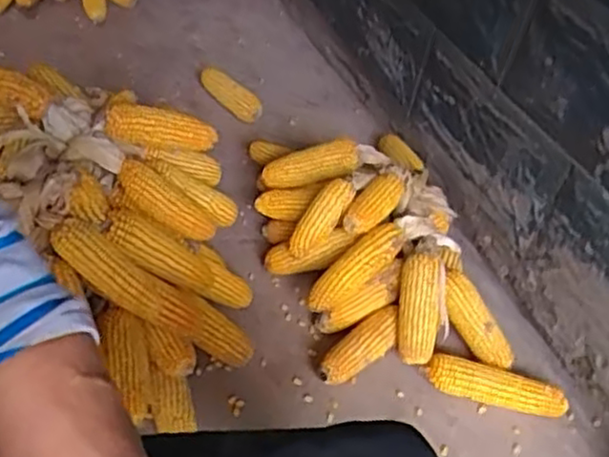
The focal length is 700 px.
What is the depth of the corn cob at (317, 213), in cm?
114.3
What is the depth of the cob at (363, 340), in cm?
107.6
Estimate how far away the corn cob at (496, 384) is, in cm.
105.8
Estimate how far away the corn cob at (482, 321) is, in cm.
110.0
